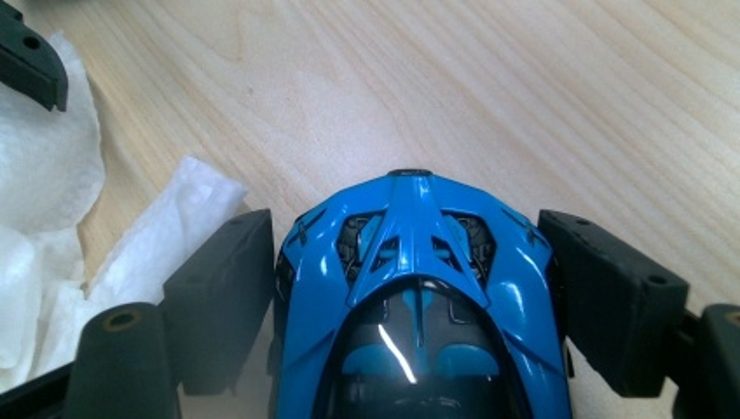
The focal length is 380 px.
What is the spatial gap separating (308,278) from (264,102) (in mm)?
74

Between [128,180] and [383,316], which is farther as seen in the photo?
[128,180]

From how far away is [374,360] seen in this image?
82 mm

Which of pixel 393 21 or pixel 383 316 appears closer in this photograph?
pixel 383 316

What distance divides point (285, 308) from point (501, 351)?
0.048 m

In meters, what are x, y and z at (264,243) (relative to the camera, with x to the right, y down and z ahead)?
(-0.023, 0.008, 0.083)

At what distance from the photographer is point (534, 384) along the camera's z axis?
0.077 meters

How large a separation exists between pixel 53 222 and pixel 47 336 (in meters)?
0.033

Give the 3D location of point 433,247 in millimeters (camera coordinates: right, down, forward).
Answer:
(16, 9, 92)

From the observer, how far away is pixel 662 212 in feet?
0.378

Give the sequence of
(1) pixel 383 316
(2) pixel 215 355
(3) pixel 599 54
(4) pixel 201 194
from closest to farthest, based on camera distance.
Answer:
(2) pixel 215 355, (1) pixel 383 316, (4) pixel 201 194, (3) pixel 599 54

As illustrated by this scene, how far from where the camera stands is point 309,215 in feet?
0.285

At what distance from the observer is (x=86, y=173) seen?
12.3cm

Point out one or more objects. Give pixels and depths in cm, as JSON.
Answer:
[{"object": "blue toy car", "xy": [419, 297], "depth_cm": 8.7}]

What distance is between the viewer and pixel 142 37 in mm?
144

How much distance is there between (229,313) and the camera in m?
0.067

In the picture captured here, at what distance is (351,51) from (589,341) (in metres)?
0.116

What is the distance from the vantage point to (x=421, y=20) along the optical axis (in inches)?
5.58
